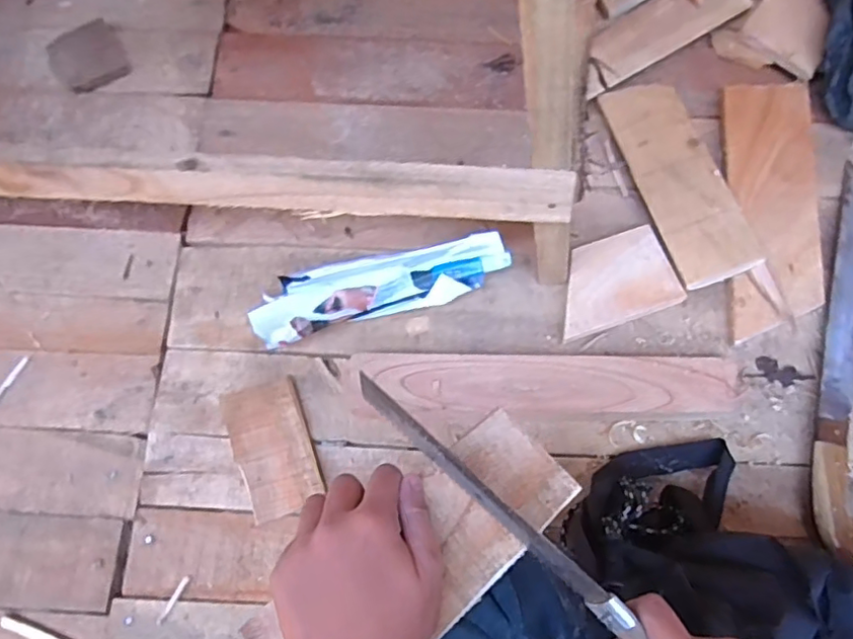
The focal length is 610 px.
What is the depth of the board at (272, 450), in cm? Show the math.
Endpoints: (252, 386), (293, 515)
Actual size ~ 13.7 cm
Size in pixels = sqrt((293 - 252)**2 + (515 - 386)**2) = 135 px
Distance from the camera = focal length * actual size / size in pixels = 610 * 13.7 / 135 = 61.9 cm
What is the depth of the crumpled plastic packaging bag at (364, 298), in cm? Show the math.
Endpoints: (248, 321), (509, 251)
Actual size ~ 28.2 cm
Size in pixels = sqrt((509 - 248)**2 + (321 - 251)**2) = 270 px
Distance from the camera = focal length * actual size / size in pixels = 610 * 28.2 / 270 = 63.7 cm
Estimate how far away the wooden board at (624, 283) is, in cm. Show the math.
Endpoints: (563, 338), (686, 292)
Actual size ~ 14.2 cm
Size in pixels = sqrt((686 - 563)**2 + (338 - 292)**2) = 131 px
Distance from the camera = focal length * actual size / size in pixels = 610 * 14.2 / 131 = 66.1 cm
